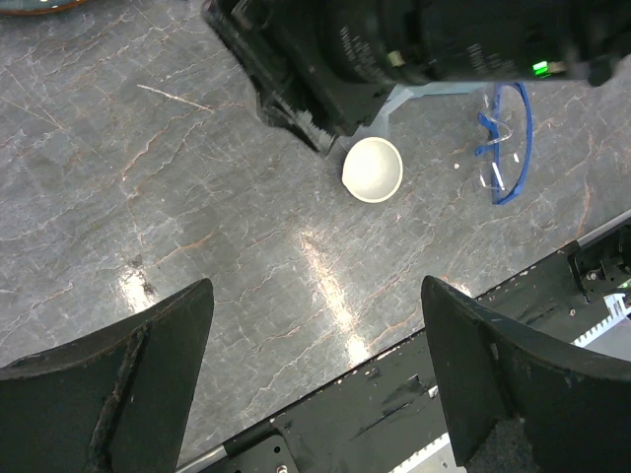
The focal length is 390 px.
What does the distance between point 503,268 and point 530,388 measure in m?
0.431

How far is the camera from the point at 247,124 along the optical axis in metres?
0.376

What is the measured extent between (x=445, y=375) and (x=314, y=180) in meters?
0.297

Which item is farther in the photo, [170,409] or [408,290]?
[408,290]

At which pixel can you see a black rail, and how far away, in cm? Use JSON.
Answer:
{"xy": [394, 414], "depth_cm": 40.8}

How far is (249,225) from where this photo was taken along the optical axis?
1.223 feet

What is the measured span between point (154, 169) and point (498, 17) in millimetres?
309

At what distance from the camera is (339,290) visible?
1.306 ft

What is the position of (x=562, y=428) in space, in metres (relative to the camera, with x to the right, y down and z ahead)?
(0.039, 0.031, 0.062)

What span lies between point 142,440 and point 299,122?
6.53 inches

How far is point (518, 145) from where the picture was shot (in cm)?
47.7

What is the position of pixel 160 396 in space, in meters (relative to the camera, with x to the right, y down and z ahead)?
(-0.042, 0.041, 0.100)

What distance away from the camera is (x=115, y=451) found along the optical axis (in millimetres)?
79

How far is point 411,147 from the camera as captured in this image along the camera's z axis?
0.431 metres

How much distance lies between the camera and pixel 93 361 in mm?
74

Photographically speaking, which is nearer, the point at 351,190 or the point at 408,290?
the point at 351,190

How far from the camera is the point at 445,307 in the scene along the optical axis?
0.393 ft

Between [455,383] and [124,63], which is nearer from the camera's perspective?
[455,383]
